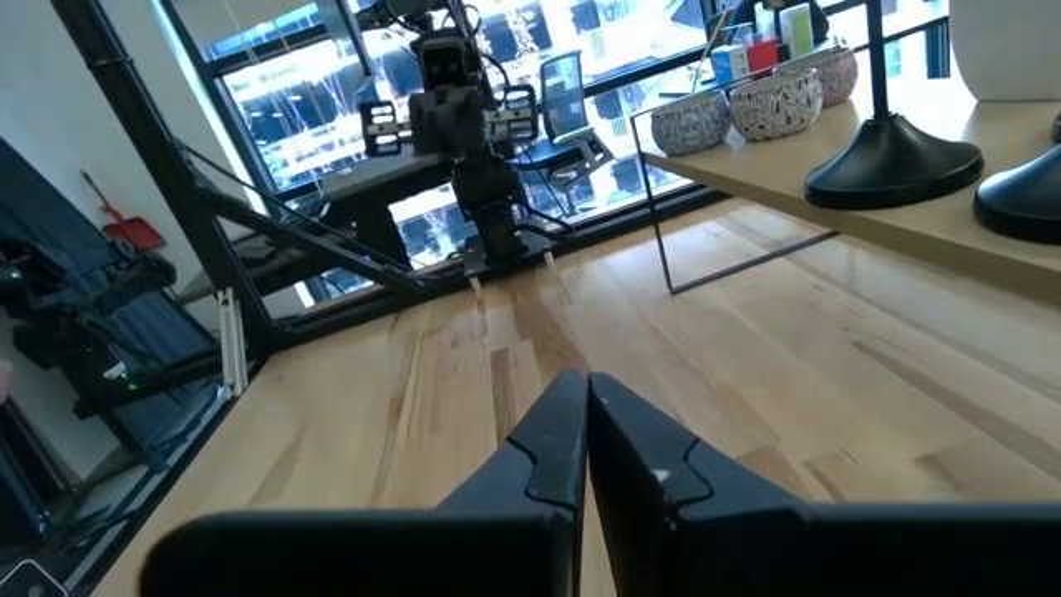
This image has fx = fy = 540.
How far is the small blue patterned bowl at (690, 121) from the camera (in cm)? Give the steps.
True span ≈ 6.0 cm
Opposite edges: (654, 136), (728, 111)
Span in pixels = √((728 − 654)² + (136 − 111)²) = 78 px
Depth = focal length × true span ÷ span in pixels = 540 × 6.0 ÷ 78 = 41.5 cm
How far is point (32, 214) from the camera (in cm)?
260.2
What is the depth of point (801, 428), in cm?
33.1
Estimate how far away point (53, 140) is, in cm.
315.3
